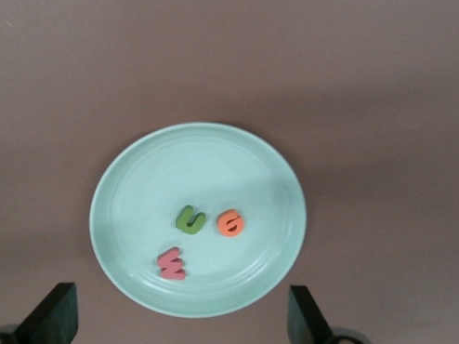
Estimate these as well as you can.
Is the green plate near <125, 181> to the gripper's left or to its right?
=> Left
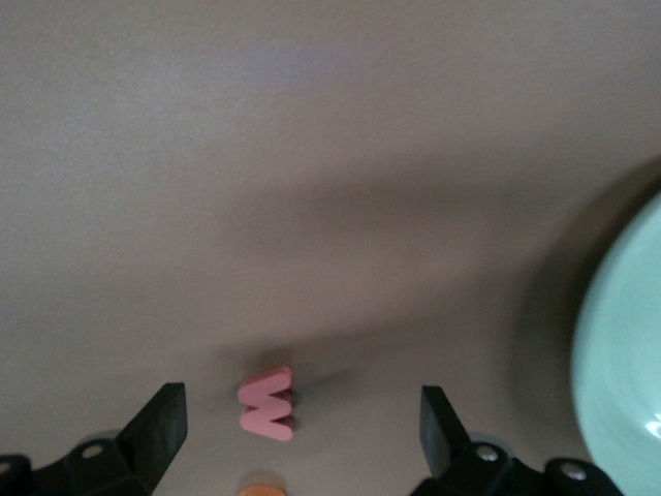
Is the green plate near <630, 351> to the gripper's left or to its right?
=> Right
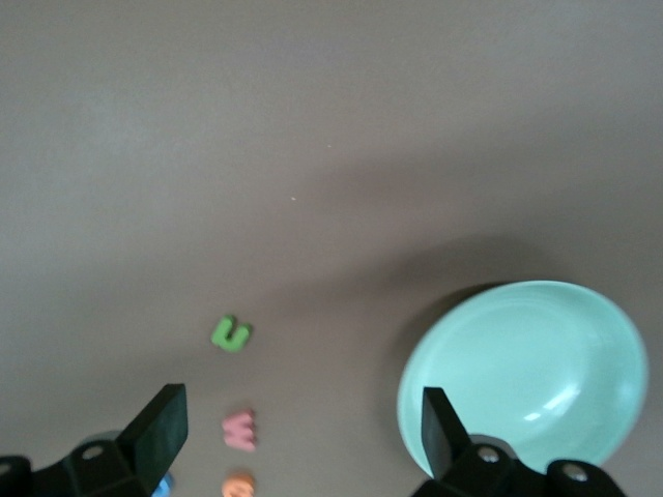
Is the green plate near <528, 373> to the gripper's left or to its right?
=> Right
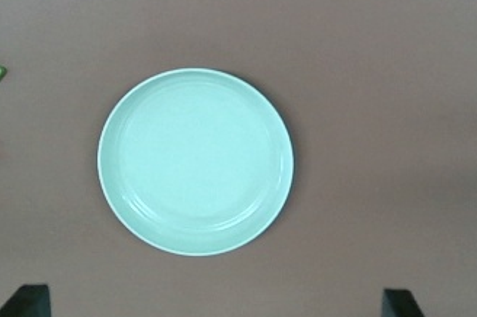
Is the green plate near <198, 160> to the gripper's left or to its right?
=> Left
